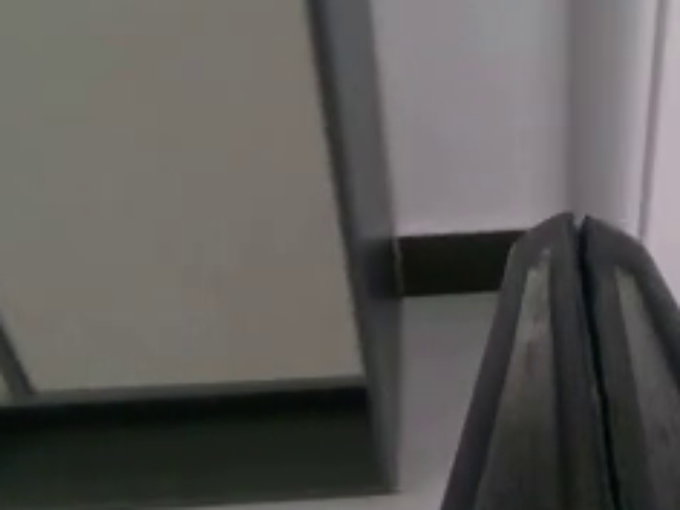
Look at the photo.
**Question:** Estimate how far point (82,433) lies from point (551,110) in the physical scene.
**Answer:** approx 48cm

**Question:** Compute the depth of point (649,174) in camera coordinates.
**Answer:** Around 57cm.

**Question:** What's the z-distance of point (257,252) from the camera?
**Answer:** It's about 62cm away.

